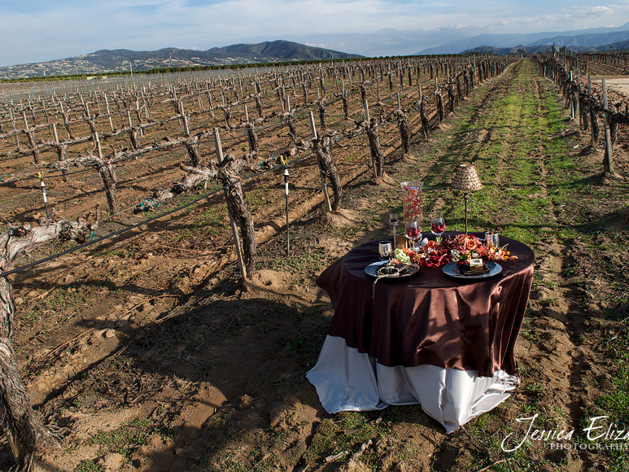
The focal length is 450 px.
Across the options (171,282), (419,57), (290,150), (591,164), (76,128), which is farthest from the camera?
(419,57)

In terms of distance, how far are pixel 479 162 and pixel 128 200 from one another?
401 inches

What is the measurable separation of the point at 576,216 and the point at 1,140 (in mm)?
30089

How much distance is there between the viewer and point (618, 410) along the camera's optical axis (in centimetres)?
384

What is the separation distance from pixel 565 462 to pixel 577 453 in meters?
0.16

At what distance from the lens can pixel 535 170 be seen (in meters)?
11.7

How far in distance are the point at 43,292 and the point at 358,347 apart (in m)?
6.34

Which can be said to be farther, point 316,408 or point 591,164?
point 591,164

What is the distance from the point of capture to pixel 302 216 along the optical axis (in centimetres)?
1064

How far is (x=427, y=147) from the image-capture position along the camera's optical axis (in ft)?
52.3

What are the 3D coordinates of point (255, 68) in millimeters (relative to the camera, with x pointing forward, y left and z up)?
(72166, 9570, 26987)

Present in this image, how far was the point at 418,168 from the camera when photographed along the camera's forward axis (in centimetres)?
1327

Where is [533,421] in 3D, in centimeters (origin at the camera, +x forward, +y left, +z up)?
(382, -189, -160)

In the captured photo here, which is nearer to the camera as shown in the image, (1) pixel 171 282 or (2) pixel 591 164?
(1) pixel 171 282

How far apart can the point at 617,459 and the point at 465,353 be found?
1310mm

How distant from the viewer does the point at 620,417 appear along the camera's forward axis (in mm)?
3752

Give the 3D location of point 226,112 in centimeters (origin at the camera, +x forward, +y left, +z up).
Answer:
(2137, 419, 589)

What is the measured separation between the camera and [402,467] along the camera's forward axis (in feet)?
11.5

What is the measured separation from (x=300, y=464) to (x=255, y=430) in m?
0.57

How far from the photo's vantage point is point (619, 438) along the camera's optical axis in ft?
11.7

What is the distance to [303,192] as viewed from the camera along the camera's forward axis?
12092 mm

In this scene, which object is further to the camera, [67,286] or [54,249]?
[54,249]

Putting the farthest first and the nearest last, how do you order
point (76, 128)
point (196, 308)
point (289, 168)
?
point (76, 128) → point (289, 168) → point (196, 308)
